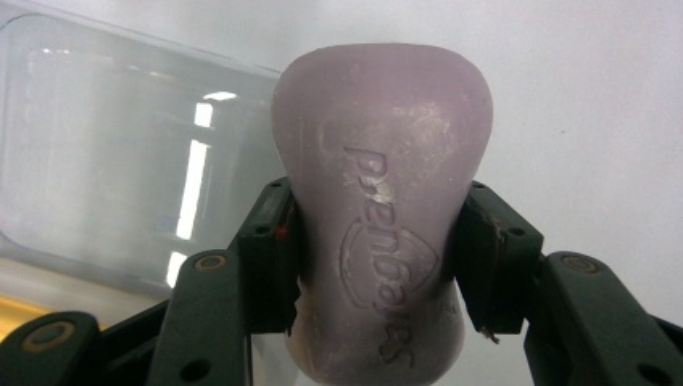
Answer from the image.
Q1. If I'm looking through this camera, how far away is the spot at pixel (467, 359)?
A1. Looks like 6.1 inches.

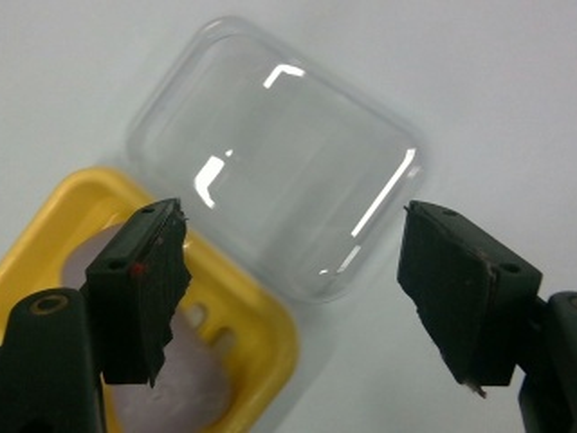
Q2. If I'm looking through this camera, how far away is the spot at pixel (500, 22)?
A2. Looks like 7.6 inches.

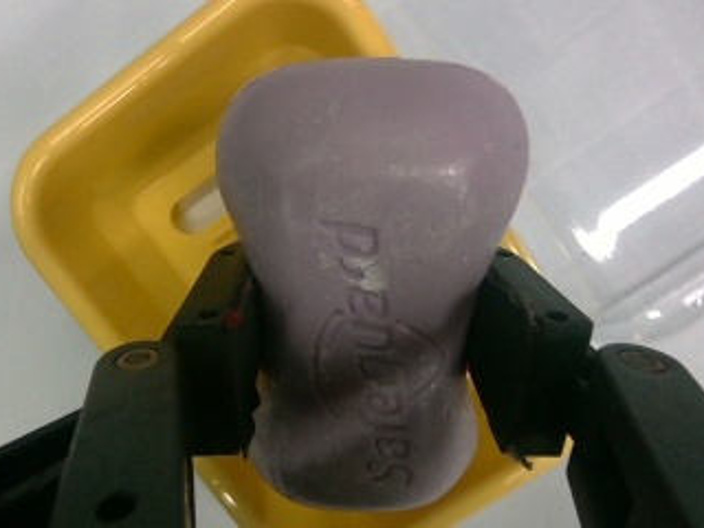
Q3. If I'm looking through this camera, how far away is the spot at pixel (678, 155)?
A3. Looks like 5.6 inches.

